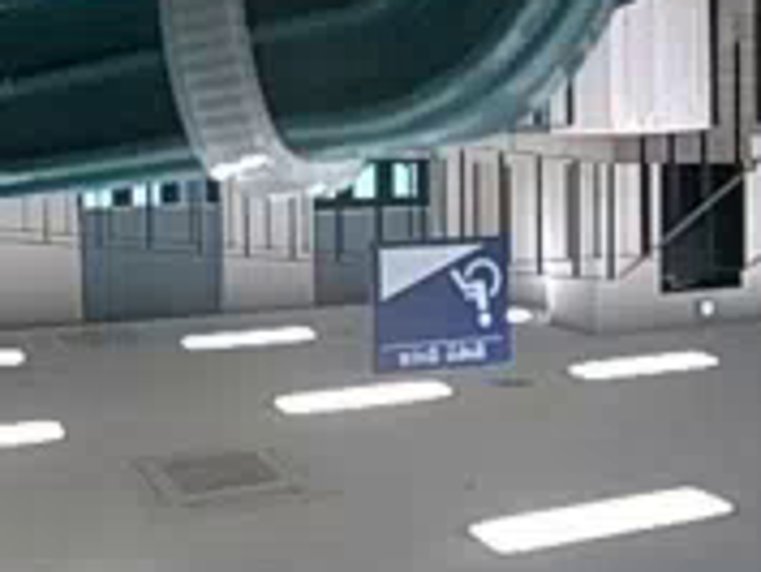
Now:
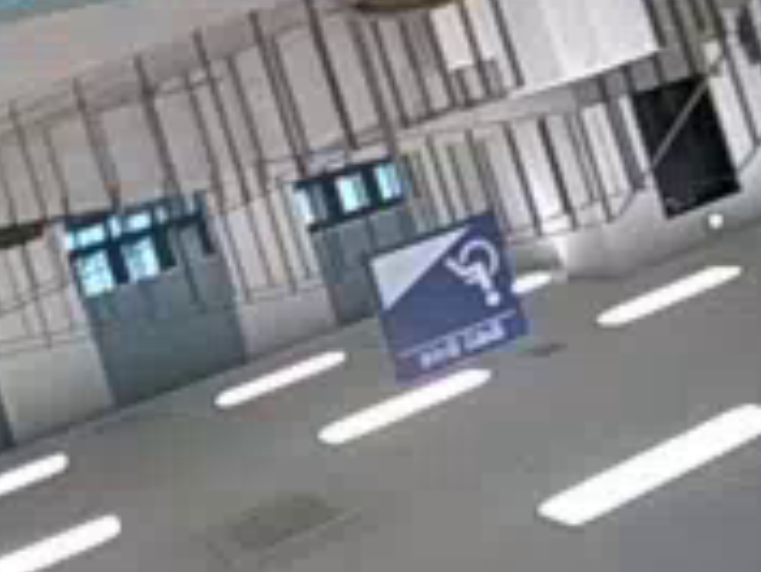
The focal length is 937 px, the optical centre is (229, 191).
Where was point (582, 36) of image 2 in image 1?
[642, 94]
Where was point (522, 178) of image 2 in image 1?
[538, 214]
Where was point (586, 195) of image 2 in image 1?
[594, 248]
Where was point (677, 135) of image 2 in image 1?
[700, 216]
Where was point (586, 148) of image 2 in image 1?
[608, 203]
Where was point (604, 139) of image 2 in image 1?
[627, 199]
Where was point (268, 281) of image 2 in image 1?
[267, 242]
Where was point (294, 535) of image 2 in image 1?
[229, 487]
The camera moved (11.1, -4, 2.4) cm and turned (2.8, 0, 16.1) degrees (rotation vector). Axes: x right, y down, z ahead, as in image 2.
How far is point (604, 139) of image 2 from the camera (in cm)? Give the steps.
In image 1: (627, 199)
Lens distortion: small
With the camera's turn undone = (627, 199) rotated by (-2.8, 0, -16.1) degrees = (619, 134)
Disparity in x = 619 - 604 = 15 px
Pixels from centre = 619 - 229 = 390 px
Depth = (focal length * move right - pixels from centre * move ahead) / disparity = (937 * 11.1 - 390 * 2.4) / 15 = (10400.7 - 936) / 15 = 9464.7 / 15 = 631.0 cm
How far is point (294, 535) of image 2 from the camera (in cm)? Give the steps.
In image 1: (229, 487)
Lens distortion: small
With the camera's turn undone = (229, 487) rotated by (-2.8, 0, -16.1) degrees = (319, 526)
Disparity in x = 319 - 294 = 25 px
Pixels from centre = 319 - 229 = 90 px
Depth = (focal length * move right - pixels from centre * move ahead) / disparity = (937 * 11.1 - 90 * 2.4) / 25 = (10400.7 - 216) / 25 = 10184.7 / 25 = 407.4 cm
